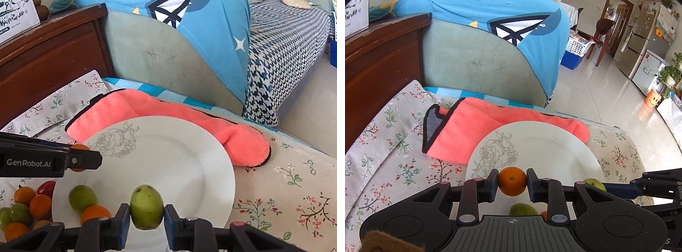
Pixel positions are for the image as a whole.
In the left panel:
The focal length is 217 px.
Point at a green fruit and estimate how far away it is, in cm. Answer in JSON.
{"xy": [146, 209], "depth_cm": 13.4}
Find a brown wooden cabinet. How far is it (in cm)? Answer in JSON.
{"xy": [27, 59], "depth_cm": 33.4}
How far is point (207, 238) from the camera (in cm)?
7.8
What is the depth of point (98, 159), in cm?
18.9
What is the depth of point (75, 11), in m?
0.373
